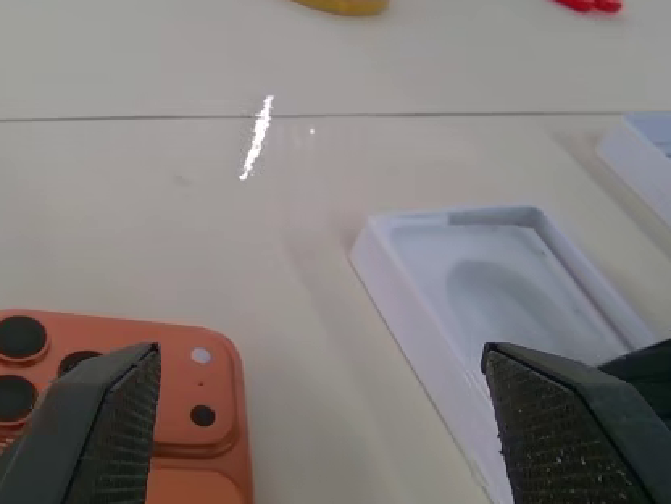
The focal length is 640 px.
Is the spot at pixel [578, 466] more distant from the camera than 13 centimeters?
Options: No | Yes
No
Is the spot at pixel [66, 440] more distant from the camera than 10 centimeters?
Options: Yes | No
No
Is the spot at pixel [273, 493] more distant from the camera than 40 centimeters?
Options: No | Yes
No
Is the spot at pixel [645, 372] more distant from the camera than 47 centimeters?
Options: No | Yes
No
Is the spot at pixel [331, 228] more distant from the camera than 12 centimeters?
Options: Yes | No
Yes
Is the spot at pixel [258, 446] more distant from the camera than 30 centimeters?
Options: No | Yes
No
